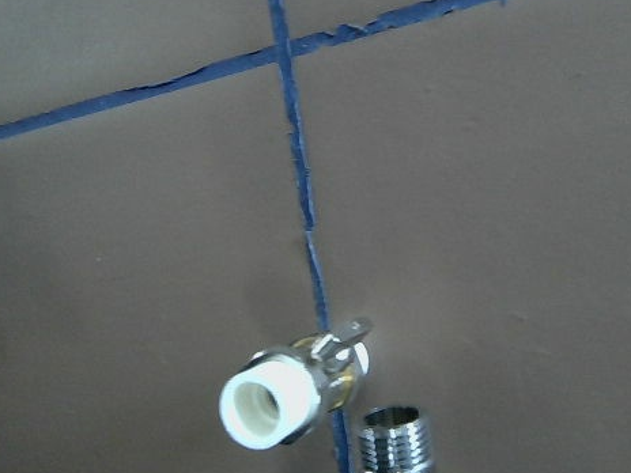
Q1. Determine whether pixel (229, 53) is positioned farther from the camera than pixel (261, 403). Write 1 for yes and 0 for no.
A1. 1

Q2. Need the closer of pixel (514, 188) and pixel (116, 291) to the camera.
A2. Pixel (514, 188).

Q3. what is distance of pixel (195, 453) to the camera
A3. ~39.5 centimetres.

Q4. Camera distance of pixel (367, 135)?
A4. ~34.1 centimetres.

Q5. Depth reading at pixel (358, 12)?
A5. ~34.1 centimetres.

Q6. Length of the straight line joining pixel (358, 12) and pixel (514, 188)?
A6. ~12.9 centimetres.

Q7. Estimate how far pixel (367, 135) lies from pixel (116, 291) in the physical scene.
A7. ~19.7 centimetres.

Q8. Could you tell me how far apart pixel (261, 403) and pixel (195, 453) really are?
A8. ~14.8 centimetres.

